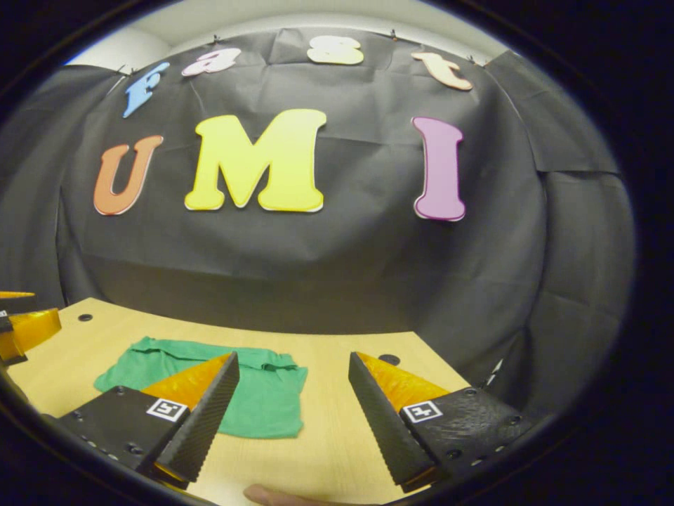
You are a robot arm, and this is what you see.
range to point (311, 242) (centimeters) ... 51.0
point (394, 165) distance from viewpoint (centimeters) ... 50.1
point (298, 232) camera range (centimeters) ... 50.7
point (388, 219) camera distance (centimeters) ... 51.1
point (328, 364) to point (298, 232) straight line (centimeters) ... 35.0
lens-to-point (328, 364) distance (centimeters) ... 44.7
